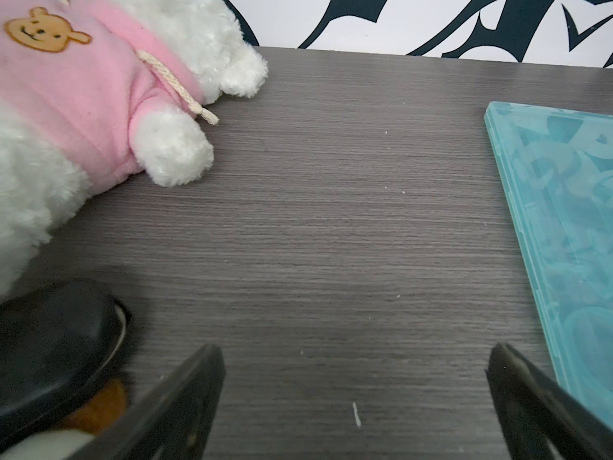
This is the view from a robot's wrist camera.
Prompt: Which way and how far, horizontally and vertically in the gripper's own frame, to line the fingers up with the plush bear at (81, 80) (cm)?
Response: Shift 16.9 cm to the left and 7.4 cm up.

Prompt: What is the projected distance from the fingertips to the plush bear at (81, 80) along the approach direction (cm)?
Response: I'd say 12.9 cm.

